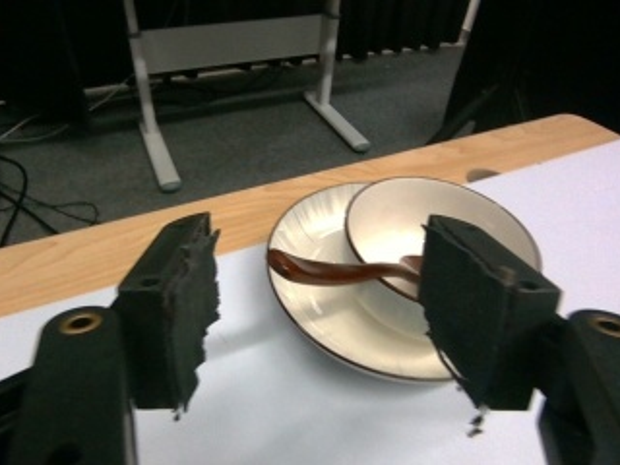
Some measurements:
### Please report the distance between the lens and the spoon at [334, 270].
0.188 metres

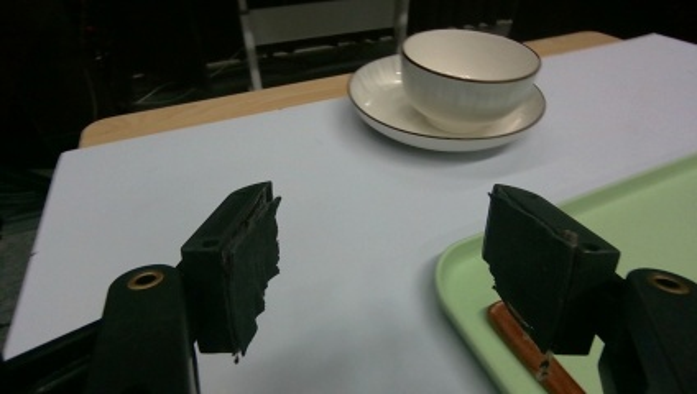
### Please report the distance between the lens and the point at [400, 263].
0.226 metres

